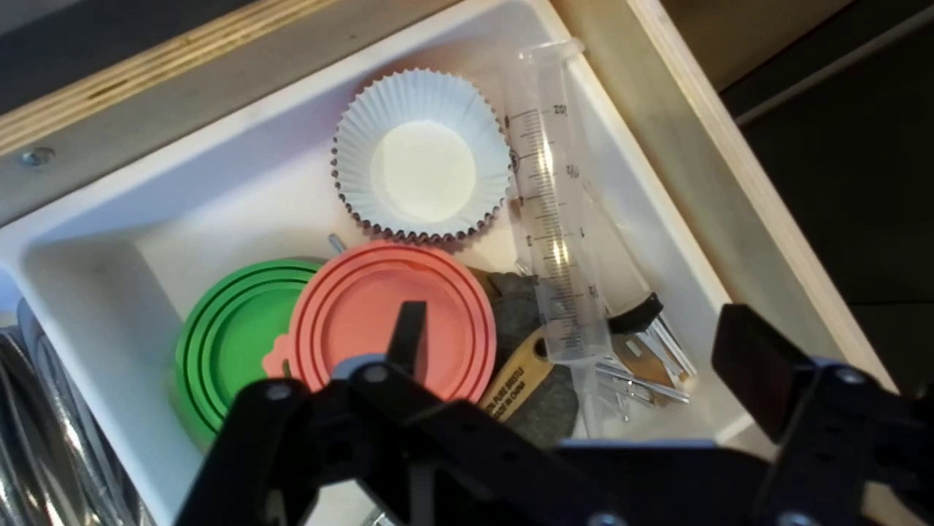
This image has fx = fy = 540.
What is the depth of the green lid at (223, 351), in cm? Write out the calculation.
Real size ≈ 8.0 cm
Edges: (186, 427), (268, 261)
Apparent size = √((268 - 186)² + (427 - 261)²) = 185 px
Distance from the camera = focal length × real size / apparent size = 540 × 8.0 / 185 = 23.4 cm
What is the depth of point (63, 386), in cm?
22.0
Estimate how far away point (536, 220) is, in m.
0.228
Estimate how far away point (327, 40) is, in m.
0.209
